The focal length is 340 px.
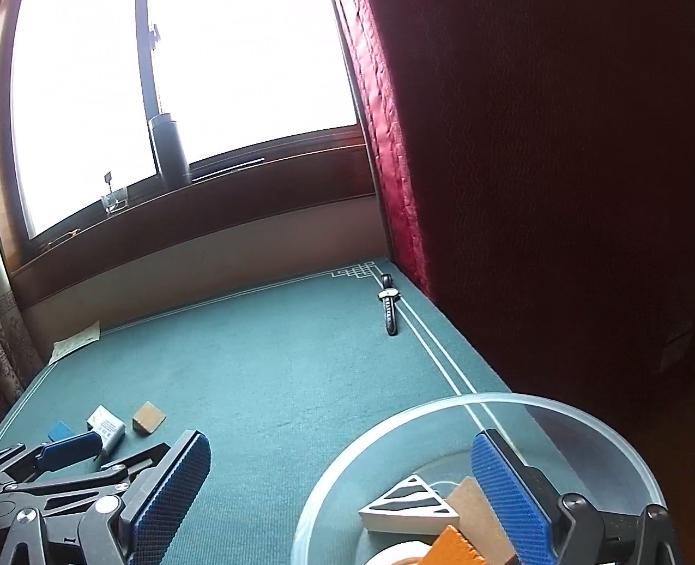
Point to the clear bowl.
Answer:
(630, 461)

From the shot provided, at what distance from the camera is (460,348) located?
1.120ft

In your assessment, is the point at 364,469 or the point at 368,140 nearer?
the point at 364,469

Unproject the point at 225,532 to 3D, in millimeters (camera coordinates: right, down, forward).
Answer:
(-87, 171, 176)

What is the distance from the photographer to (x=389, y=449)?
209mm

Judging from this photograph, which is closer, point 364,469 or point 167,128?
point 364,469

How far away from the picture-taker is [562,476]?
170 mm

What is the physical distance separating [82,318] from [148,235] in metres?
0.286

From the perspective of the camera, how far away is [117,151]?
65.3 centimetres

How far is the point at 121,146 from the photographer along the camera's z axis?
2.139ft

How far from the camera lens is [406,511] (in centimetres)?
15.1

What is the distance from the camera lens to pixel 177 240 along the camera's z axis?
64.3cm

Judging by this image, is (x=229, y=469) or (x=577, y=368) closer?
(x=229, y=469)

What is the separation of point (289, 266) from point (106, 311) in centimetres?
45.7

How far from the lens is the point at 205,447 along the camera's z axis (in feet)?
0.323

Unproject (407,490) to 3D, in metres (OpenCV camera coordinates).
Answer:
(0.035, 0.117, 0.163)

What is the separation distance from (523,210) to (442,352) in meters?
0.271

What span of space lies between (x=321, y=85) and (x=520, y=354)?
2.429ft
